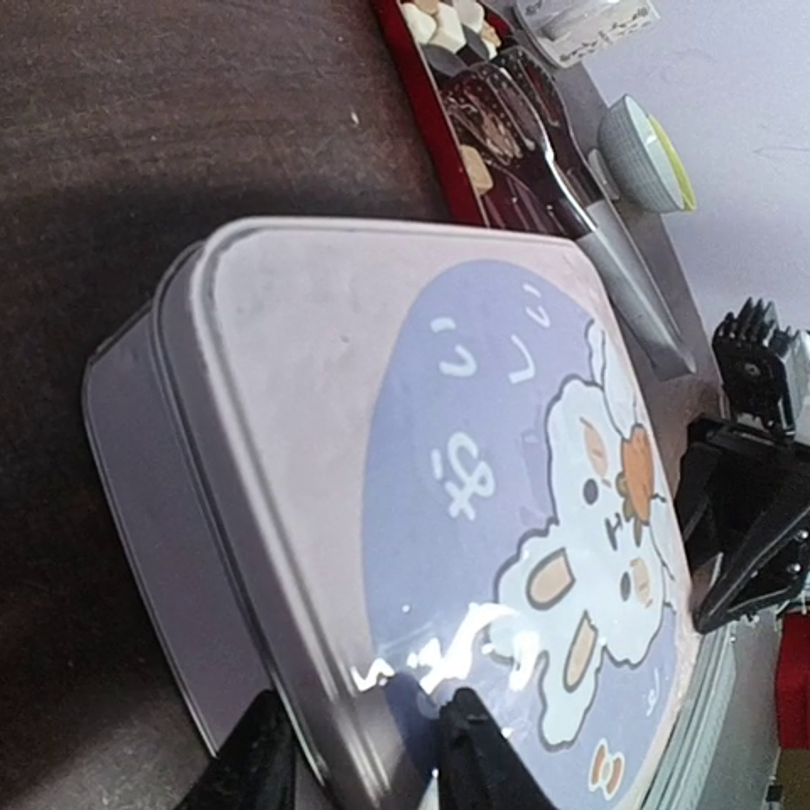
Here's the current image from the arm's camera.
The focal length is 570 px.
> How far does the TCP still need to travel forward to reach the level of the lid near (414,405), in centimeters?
Approximately 3.3 centimeters.
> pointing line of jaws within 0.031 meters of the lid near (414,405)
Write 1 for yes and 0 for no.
0
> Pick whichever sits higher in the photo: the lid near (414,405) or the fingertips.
The lid near (414,405).
